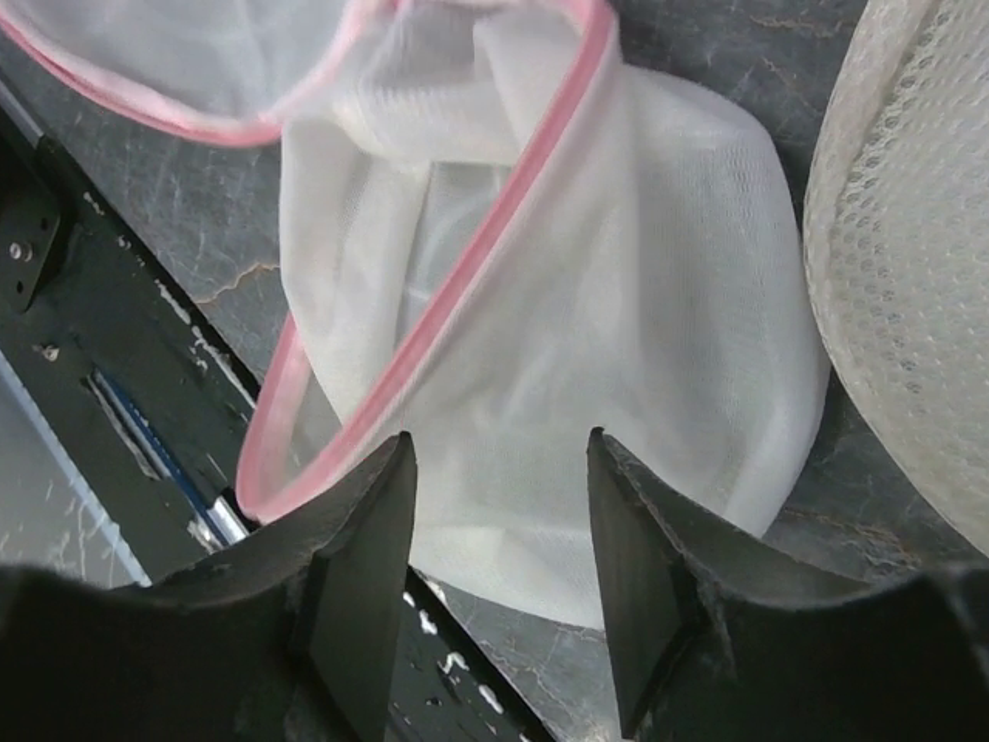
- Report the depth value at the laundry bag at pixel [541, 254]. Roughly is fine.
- 18 cm
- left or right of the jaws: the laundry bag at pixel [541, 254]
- Right
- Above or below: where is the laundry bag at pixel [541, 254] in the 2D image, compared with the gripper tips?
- Above
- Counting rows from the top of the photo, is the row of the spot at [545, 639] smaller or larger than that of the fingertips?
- Larger
